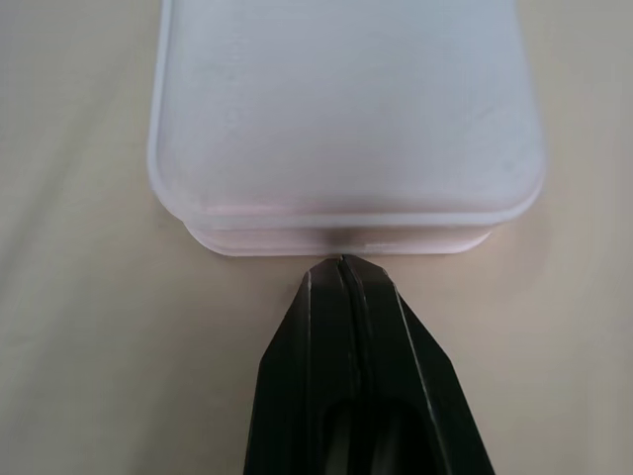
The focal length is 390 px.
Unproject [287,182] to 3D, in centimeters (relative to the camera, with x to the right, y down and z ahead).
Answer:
(-0.5, -1.1, 8.2)

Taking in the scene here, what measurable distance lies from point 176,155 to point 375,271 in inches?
1.93

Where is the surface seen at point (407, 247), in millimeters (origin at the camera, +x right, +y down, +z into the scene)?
(25, 3, 100)

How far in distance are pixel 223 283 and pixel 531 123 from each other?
0.276ft

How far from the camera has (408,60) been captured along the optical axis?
0.304 feet

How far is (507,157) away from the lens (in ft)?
0.283

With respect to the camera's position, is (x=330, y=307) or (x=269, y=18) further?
(x=269, y=18)

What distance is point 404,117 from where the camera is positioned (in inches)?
3.47

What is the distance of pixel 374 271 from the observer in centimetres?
7.4

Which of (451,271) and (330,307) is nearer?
(330,307)

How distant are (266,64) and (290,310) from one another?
58mm

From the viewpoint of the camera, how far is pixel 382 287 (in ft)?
0.231

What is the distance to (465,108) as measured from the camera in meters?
0.090

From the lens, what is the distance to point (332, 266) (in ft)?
0.253

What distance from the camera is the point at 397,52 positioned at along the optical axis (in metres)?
0.093

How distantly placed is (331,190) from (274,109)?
2.4 cm

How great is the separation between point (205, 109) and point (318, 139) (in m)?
0.027

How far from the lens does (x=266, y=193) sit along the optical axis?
0.267 ft

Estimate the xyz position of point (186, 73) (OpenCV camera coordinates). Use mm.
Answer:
(-29, -38, 91)

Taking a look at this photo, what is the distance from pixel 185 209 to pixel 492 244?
8.0 centimetres
